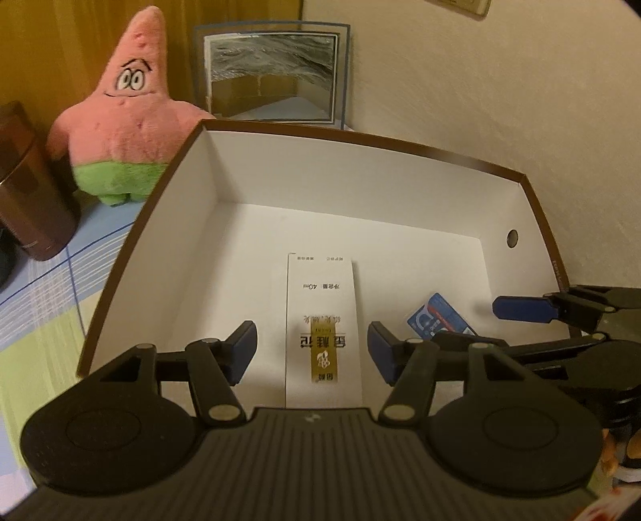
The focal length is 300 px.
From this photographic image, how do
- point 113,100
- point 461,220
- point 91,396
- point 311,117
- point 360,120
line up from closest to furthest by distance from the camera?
point 91,396 → point 113,100 → point 461,220 → point 311,117 → point 360,120

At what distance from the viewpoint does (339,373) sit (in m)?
0.214

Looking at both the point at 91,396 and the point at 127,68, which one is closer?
the point at 91,396

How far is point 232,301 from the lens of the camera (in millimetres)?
275

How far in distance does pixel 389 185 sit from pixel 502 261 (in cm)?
15.6

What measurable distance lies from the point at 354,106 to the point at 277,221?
243 mm

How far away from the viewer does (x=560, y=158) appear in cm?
21.9

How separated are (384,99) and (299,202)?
0.205 meters

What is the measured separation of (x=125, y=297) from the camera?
168 millimetres

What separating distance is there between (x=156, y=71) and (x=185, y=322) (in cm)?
29.0

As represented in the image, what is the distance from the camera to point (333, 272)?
0.261m

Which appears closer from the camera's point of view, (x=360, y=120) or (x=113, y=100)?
(x=113, y=100)

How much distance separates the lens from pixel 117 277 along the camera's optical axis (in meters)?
0.162

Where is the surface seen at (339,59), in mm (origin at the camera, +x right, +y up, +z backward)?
(36, 275, -352)

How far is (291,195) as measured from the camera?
323 millimetres

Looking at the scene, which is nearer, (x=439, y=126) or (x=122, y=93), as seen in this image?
(x=122, y=93)

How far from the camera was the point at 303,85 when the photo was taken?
14.65 inches

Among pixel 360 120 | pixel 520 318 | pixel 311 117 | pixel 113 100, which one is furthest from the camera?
pixel 360 120

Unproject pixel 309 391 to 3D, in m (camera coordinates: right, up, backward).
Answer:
(-0.003, -0.100, -0.205)

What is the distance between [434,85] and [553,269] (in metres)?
0.251

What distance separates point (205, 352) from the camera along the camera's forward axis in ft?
0.301

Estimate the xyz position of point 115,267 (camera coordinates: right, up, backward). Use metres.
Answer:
(-0.127, -0.007, -0.163)

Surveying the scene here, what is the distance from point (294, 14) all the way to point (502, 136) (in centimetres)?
37.6
